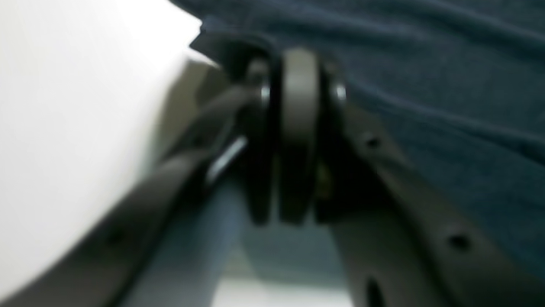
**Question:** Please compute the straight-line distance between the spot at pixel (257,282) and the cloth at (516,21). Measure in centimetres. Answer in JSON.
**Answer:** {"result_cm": 20.7}

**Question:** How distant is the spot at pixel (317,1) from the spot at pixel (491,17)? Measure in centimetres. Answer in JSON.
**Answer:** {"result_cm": 10.8}

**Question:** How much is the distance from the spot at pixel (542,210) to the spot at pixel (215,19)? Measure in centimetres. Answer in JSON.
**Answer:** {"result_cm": 19.8}

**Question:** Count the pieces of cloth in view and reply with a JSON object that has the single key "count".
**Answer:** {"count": 1}

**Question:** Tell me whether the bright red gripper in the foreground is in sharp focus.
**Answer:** The gripper in the foreground is black rather than bright red, and it is blurry.

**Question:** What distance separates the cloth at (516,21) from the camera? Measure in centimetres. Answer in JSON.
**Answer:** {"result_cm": 23.4}

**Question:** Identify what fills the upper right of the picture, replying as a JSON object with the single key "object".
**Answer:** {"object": "dark blue fabric"}

